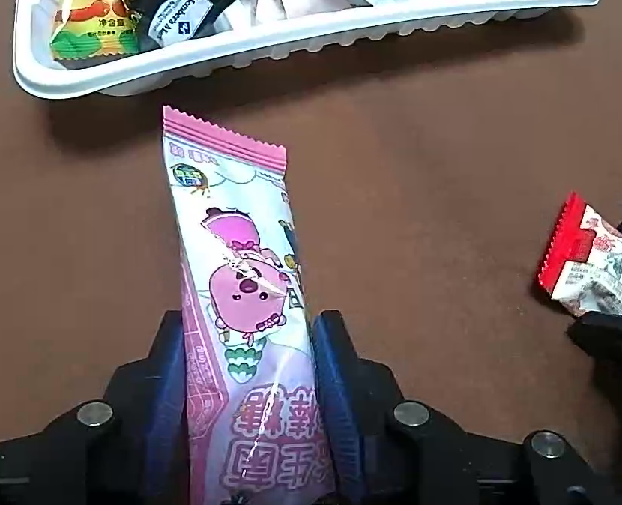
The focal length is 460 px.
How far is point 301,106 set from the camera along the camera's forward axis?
176mm

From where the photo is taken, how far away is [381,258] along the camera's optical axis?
156 millimetres

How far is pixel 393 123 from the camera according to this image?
17.8 cm

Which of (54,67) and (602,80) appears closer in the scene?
(54,67)

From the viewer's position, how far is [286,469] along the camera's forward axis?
0.296 ft

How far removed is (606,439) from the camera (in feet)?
0.453

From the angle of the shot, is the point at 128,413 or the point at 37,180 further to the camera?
the point at 37,180

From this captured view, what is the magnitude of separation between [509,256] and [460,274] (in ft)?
0.074

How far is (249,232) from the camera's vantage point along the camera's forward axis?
0.366 feet

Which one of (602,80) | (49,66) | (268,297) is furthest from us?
(602,80)

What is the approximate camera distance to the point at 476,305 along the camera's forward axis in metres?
0.153

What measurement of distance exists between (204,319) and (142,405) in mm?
26

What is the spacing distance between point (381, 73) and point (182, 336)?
14.2cm

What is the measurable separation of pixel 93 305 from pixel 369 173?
0.108 meters

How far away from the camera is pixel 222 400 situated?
94 millimetres

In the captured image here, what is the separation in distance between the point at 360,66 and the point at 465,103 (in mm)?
49

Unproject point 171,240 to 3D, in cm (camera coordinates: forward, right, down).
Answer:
(15.0, -4.7, -0.4)

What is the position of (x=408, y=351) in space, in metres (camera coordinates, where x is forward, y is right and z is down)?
(0.144, 0.032, 0.032)

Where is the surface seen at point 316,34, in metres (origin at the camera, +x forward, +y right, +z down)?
(0.156, 0.004, -0.079)

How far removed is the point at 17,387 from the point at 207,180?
0.310ft

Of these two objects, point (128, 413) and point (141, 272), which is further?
point (141, 272)

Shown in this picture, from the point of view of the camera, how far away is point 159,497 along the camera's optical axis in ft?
0.219

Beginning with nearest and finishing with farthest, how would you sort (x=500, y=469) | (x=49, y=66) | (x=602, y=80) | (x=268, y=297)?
(x=500, y=469), (x=268, y=297), (x=49, y=66), (x=602, y=80)
